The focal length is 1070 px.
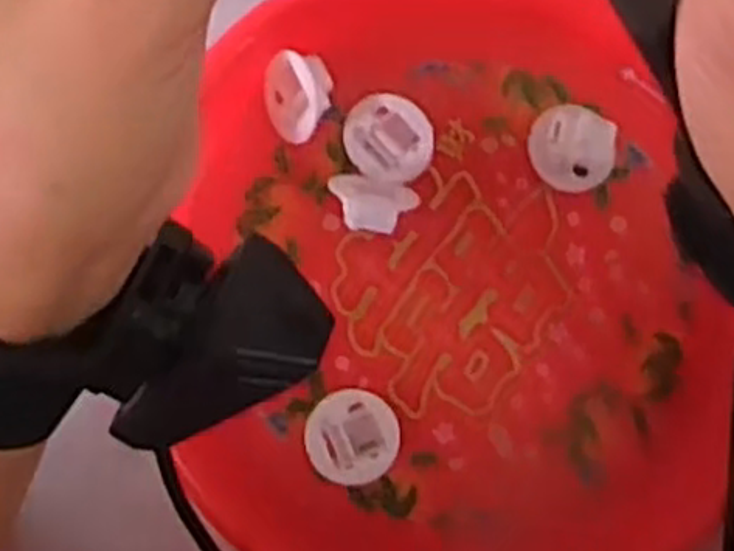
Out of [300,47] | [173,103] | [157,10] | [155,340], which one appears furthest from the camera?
[300,47]

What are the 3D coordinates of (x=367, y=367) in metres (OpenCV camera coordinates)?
(0.000, 0.034, 0.403)

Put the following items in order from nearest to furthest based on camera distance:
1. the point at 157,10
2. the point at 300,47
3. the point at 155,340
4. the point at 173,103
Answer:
the point at 157,10 → the point at 173,103 → the point at 155,340 → the point at 300,47

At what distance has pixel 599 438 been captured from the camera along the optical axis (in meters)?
0.410

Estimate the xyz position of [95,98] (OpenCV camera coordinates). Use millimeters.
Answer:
(-44, -29, 173)

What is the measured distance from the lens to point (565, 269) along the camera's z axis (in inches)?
16.18

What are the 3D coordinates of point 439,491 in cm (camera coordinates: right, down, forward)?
(2.7, 8.0, 40.5)

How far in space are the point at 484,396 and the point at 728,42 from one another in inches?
10.05

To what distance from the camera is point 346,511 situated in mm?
400

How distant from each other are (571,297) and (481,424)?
59mm

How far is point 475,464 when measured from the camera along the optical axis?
40.6cm

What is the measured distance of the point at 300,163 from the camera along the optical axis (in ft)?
1.320

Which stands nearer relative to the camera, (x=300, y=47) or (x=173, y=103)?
(x=173, y=103)

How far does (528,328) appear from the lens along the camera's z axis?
409 mm

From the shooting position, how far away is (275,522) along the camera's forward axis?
0.388 meters

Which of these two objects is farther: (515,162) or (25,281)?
(515,162)

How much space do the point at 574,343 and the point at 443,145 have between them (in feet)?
0.296

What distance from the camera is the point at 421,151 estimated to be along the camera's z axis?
0.394m

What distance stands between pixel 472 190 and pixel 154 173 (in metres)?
0.227

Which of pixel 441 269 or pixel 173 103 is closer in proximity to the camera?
pixel 173 103

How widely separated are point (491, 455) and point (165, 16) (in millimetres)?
273

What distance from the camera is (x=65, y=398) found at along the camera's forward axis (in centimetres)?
24.9

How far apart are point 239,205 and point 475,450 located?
128 millimetres
